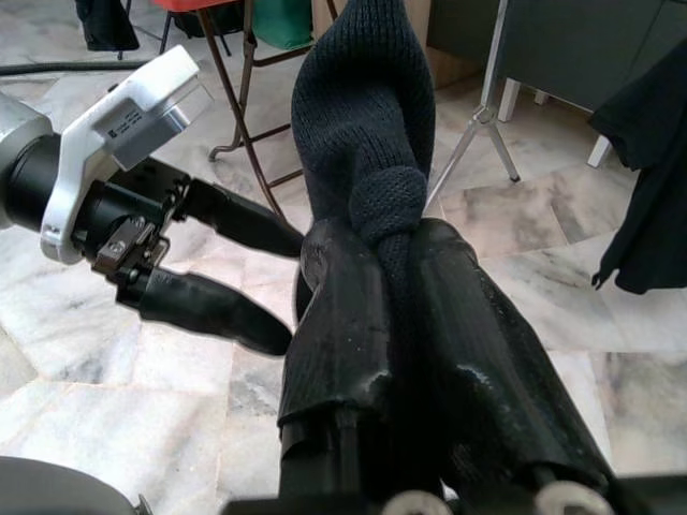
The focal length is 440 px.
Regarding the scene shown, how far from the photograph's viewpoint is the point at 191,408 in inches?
35.48

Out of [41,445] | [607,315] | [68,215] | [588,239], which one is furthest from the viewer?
[588,239]

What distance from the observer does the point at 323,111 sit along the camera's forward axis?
0.312ft

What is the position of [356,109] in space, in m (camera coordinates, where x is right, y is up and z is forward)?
(0.002, 0.031, 0.093)

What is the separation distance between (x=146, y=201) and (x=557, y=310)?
3.394ft

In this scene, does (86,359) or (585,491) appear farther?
(86,359)

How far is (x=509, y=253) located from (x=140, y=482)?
0.99 meters

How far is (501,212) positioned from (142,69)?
4.058ft

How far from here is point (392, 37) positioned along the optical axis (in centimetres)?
9.0

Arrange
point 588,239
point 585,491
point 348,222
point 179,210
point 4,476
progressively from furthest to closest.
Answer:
point 588,239 > point 4,476 > point 179,210 > point 348,222 > point 585,491

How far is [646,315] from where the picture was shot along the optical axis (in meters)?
1.01

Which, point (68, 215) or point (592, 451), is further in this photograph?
point (68, 215)

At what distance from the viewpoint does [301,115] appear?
98mm

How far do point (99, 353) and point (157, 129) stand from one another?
101.5cm

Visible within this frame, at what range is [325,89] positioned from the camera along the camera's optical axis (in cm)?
9.5

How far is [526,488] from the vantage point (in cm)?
6.2

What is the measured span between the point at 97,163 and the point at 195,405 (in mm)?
848

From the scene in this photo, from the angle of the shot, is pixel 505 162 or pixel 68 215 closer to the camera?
pixel 68 215

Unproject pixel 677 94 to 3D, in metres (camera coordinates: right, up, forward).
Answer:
(0.513, 0.248, 0.663)

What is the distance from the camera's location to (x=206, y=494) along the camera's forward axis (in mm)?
788

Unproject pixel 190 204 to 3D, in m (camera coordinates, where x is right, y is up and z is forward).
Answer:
(-0.081, 0.026, 0.224)

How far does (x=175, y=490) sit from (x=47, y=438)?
0.991 ft

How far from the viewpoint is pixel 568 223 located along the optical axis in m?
1.23
